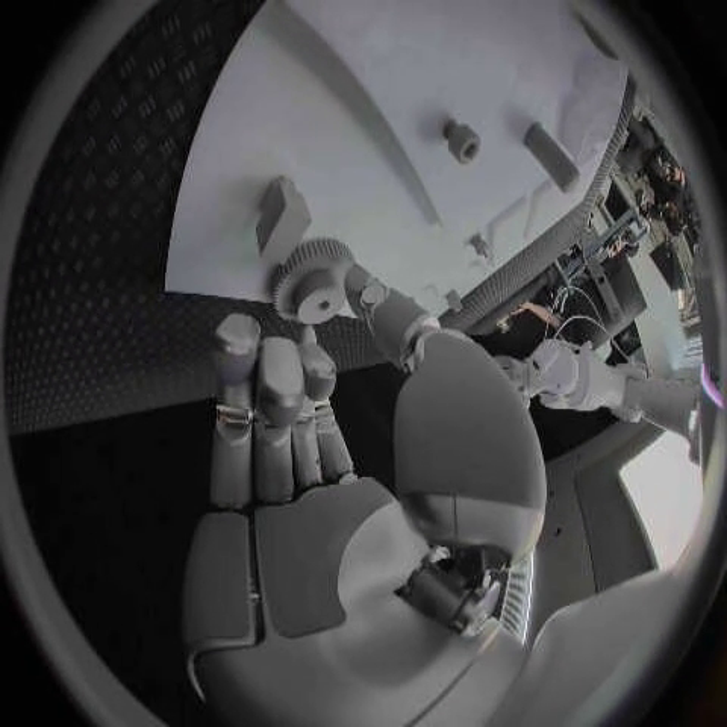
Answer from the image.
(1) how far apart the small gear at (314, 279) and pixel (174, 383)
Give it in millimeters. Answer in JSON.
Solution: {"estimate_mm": 165}
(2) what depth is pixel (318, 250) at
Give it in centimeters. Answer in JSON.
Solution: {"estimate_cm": 10.9}
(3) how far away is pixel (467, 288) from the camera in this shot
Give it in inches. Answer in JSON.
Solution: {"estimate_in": 12.0}
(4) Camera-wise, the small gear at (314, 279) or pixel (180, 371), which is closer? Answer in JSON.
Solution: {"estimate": "small gear at (314, 279)"}
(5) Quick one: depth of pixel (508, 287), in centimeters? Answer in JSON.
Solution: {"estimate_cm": 45.6}
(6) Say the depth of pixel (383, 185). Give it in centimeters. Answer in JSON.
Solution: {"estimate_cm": 9.6}
